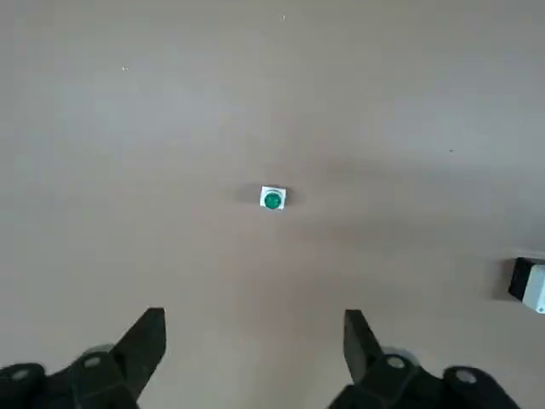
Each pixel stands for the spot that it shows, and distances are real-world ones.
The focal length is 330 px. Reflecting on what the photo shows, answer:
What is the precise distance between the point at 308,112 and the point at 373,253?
0.855ft

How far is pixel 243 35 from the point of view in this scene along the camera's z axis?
1.627 ft

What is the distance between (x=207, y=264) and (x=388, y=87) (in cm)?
41.3

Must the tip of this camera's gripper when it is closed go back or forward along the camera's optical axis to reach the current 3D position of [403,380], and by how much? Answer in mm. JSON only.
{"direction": "back", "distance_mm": 66}

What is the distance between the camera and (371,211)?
0.552 metres

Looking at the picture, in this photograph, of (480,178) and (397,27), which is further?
(480,178)

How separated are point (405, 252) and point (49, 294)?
629 mm

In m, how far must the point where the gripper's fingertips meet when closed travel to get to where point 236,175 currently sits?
0.402

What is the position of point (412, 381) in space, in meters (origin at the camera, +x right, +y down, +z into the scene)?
(0.039, 0.048, 0.091)

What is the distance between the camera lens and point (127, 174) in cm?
53.9

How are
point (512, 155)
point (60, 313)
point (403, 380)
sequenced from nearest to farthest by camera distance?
point (403, 380) < point (512, 155) < point (60, 313)

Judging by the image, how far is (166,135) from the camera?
52.7 centimetres

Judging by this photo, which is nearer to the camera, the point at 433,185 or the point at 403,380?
the point at 403,380

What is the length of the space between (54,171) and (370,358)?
59.3 cm

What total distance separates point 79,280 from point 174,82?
379 millimetres

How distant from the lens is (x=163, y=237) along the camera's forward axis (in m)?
0.561

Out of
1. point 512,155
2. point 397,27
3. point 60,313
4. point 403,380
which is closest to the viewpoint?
point 403,380

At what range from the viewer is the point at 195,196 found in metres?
0.547

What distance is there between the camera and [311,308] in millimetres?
586

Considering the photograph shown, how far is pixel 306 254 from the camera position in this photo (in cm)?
56.7

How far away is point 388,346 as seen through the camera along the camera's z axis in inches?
23.68

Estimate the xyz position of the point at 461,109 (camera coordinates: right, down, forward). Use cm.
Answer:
(29.7, -15.8, 51.8)

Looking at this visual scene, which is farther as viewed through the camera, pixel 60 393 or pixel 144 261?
pixel 144 261

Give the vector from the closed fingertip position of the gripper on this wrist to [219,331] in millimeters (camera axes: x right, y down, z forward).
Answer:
(-90, 169, 439)

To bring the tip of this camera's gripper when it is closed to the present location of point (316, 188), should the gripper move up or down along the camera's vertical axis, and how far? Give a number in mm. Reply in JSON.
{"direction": "up", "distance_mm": 84}

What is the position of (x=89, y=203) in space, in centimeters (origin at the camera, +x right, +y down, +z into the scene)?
(-30.7, -1.0, 54.8)

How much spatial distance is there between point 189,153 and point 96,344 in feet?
1.291
